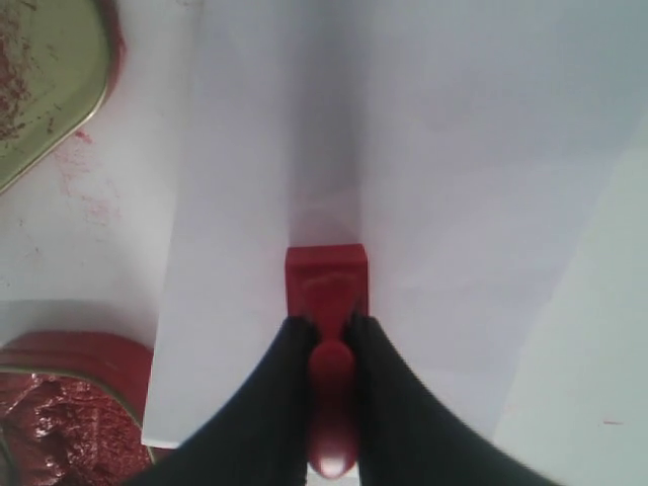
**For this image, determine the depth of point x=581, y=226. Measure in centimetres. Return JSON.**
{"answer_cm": 13.2}

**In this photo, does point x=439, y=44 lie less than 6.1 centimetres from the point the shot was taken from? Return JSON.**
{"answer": false}

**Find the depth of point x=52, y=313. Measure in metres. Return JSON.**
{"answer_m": 0.191}

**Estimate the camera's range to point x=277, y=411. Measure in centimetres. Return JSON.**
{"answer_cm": 7.7}

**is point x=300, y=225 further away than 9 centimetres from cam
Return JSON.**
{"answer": true}

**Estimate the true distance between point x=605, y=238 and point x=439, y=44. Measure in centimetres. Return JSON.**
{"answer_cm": 6.7}

